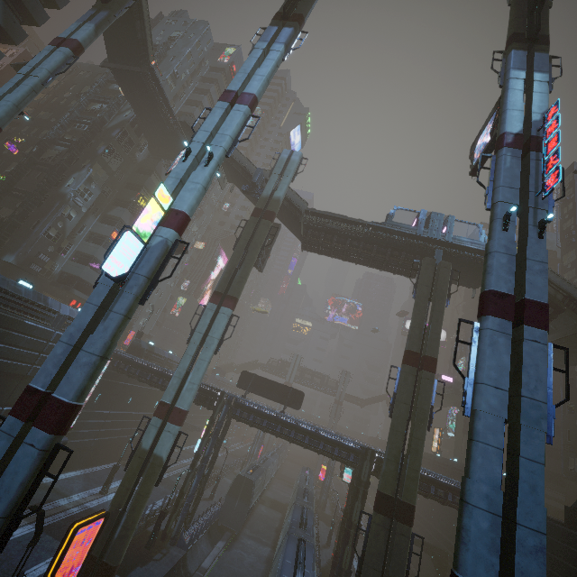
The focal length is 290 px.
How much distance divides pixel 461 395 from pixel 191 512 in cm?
3791

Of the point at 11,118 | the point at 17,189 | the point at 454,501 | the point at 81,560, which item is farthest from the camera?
the point at 17,189

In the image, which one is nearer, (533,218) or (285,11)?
(533,218)

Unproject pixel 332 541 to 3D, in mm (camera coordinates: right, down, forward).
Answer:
(5546, 32077, 36594)

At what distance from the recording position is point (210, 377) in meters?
62.7

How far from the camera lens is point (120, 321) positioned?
11812 mm

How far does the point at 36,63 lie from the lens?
20.3 m

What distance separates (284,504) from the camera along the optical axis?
156 ft

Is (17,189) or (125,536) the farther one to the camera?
(17,189)

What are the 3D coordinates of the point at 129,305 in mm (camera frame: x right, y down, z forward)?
(-6653, 697, 12062)

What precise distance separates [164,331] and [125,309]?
171 feet

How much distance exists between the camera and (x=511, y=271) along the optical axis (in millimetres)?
11281

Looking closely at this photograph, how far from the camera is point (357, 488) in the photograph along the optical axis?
23797 mm

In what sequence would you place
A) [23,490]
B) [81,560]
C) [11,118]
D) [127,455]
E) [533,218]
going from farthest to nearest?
[127,455]
[11,118]
[81,560]
[533,218]
[23,490]

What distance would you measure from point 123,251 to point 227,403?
19.8 metres

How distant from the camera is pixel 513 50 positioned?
16.9 metres

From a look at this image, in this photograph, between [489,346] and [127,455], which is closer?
[489,346]

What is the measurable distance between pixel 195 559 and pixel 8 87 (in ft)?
125

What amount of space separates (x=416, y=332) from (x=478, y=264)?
9.91 meters

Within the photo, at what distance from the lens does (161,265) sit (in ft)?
42.6

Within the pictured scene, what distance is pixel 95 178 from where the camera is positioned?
3462 centimetres

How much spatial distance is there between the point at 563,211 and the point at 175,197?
57.9 m

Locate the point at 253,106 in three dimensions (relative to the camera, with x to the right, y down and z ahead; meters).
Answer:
(-2.05, -10.75, 17.08)
